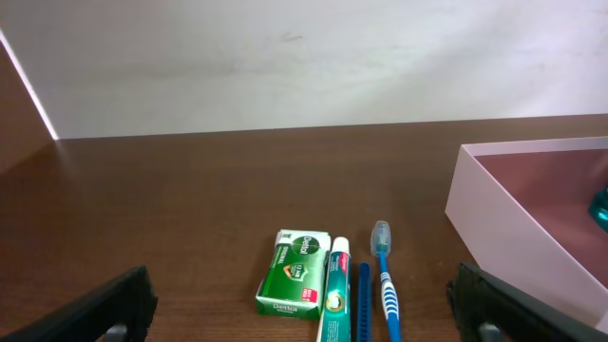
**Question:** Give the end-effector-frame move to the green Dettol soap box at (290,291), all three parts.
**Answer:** left 0.5 inches, then down 5.3 inches, then forward 4.8 inches

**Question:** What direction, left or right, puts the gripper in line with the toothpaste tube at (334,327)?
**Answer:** right

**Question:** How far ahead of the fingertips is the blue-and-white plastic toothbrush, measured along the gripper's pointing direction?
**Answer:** 7.6 inches

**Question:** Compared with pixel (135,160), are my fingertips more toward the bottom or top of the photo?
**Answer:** bottom

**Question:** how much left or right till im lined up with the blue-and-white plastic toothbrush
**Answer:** right 3.2 inches

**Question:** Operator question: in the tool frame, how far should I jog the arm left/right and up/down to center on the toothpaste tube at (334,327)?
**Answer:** right 1.0 inches, then down 5.9 inches

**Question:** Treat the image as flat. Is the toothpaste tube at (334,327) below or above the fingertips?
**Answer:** below

